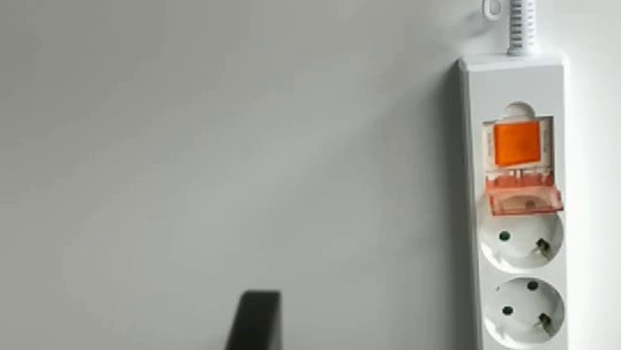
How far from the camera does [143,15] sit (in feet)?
1.473

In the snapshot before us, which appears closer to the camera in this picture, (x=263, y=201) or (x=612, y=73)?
(x=612, y=73)

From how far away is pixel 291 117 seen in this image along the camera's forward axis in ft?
1.481

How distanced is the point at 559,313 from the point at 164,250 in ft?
0.722

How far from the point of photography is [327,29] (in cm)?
43.7

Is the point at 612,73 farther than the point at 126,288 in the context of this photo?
No

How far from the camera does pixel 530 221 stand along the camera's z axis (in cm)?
43.0

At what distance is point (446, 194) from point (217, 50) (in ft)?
0.466

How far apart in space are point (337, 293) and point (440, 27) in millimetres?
157

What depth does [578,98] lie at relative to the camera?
43.0cm

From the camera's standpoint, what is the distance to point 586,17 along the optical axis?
41.9 centimetres

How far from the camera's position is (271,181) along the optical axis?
18.22 inches

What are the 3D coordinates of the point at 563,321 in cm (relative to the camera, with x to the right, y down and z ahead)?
(13.2, 7.6, 43.1)

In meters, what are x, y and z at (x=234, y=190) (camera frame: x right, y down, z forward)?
(-0.041, 0.009, 0.467)

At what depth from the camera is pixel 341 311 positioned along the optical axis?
0.479 meters

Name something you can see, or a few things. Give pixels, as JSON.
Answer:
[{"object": "extension cable", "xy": [523, 277]}]

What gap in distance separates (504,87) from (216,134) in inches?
6.13
